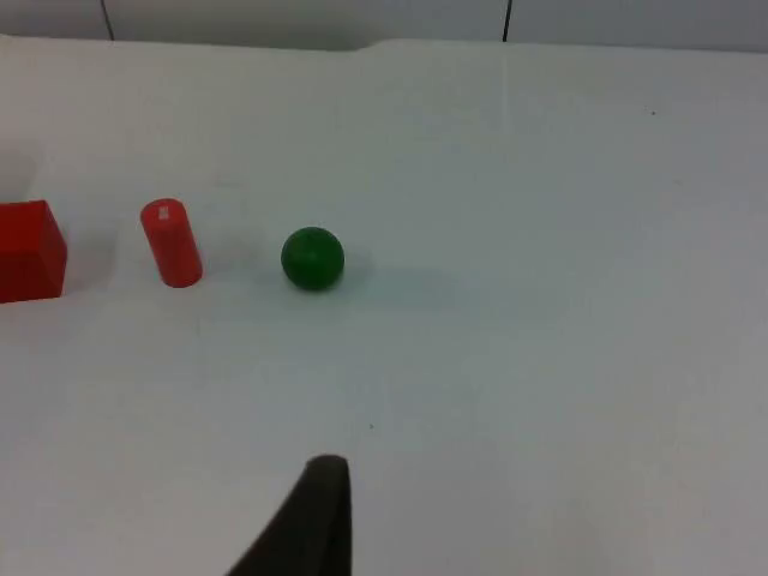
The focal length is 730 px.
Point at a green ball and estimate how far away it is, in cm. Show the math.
Position in the image: (311, 259)
Opposite edges: (312, 227), (312, 291)
Size in the image = 291 - 227 = 64 px
Actual size ≈ 4.4 cm
Depth = focal length × actual size / size in the image = 730 × 4.4 / 64 = 50.2 cm
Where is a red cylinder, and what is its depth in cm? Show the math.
Position in the image: (171, 243)
Opposite edges: (158, 199), (186, 286)
Size in the image = √((186 - 158)² + (286 - 199)²) = 91 px
Actual size ≈ 6.6 cm
Depth = focal length × actual size / size in the image = 730 × 6.6 / 91 = 52.9 cm
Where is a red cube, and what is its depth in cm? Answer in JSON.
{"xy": [25, 250], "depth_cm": 47.4}
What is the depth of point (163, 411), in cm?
45.2
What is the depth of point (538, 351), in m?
0.488
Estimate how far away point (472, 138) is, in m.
0.644
